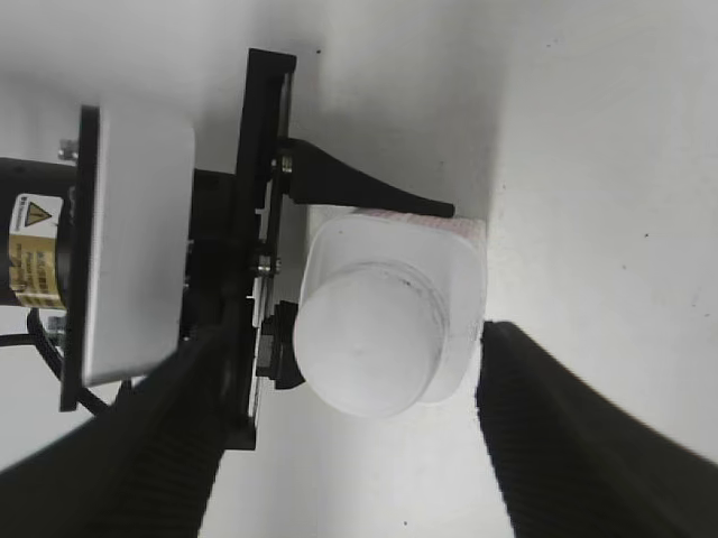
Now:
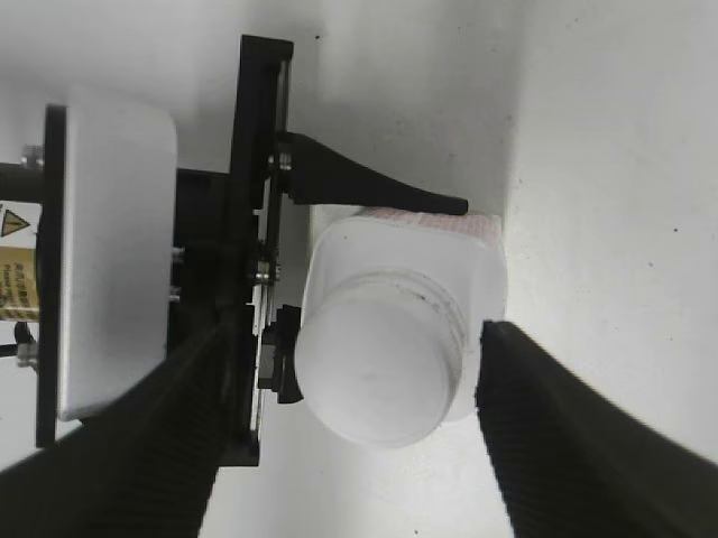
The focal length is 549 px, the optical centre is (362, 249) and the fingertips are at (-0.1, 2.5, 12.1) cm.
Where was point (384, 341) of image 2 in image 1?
[374, 320]
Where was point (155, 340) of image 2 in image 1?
[172, 313]
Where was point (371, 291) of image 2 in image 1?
[364, 277]
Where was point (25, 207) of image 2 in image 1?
[47, 200]
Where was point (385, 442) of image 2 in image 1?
[372, 412]
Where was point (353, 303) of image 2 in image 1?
[348, 286]
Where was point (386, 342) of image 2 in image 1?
[376, 321]
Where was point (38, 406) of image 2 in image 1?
[64, 372]
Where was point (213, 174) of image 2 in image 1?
[221, 174]
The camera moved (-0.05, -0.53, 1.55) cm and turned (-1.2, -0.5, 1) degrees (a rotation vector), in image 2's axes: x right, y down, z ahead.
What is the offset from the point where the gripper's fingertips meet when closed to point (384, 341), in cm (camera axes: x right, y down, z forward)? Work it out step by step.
Match in image 1: (374, 320)
Lens distortion: small
With the camera's turn undone = (374, 320) rotated by (1.2, 0.5, -1) degrees = (380, 308)
Disparity in y = 308 - 341 = -33 px
Pixels from centre = 308 - 249 = 59 px
Depth = (focal length × move down - pixels from centre × move ahead) / disparity = (549 × (-0.53) - 59 × 1.55) / (-33) = (-290.97 - 91.45) / (-33) = -382.42 / (-33) = 11.6 cm
Right of the camera = (x - centre x) × depth / focal length = (384 - 362) × 11.6 / 549 = 0.5 cm
Down from the camera = (y - centre y) × depth / focal length = (341 - 249) × 11.6 / 549 = 1.9 cm
Offset = (right, down, depth) - fingertips = (0.5, 1.9, 11.6) - (-0.1, 2.5, 12.1) = (0.6, -0.6, -0.5) cm
Would the fingertips close on that exact spot? yes
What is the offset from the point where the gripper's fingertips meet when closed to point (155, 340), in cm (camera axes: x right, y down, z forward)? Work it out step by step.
Match in image 1: (172, 313)
Lens distortion: small
With the camera's turn undone = (172, 313) rotated by (1.2, 0.5, -1) degrees = (179, 304)
Disparity in y = 304 - 340 = -36 px
Pixels from centre = 304 - 249 = 55 px
Depth = (focal length × move down - pixels from centre × move ahead) / disparity = (549 × (-0.53) - 55 × 1.55) / (-36) = (-290.97 - 85.25) / (-36) = -376.22 / (-36) = 10.5 cm
Right of the camera = (x - centre x) × depth / focal length = (155 - 362) × 10.5 / 549 = -4.0 cm
Down from the camera = (y - centre y) × depth / focal length = (340 - 249) × 10.5 / 549 = 1.7 cm
Offset = (right, down, depth) - fingertips = (-4.0, 1.7, 10.5) - (-0.1, 2.5, 12.1) = (-3.9, -0.8, -1.6) cm
Would the fingertips close on that exact spot? maybe
